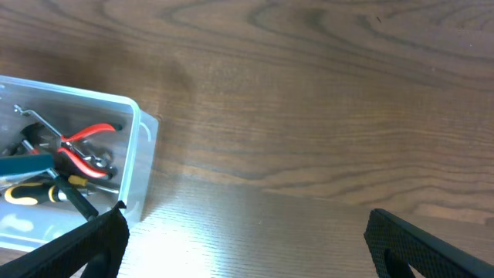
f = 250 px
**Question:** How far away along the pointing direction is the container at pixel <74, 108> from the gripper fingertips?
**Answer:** Approximately 0.293 metres.

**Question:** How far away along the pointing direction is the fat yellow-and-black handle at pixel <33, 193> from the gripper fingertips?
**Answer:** Approximately 0.205 metres.

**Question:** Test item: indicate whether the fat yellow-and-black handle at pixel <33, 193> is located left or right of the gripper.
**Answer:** Left.

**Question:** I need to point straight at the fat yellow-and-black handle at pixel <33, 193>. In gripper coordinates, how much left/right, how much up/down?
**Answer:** Left 0.292 metres / down 0.140 metres.

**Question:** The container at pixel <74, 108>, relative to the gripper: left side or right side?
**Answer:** Left.

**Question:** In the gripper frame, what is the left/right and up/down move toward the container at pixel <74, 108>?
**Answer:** Left 0.264 metres / down 0.046 metres.

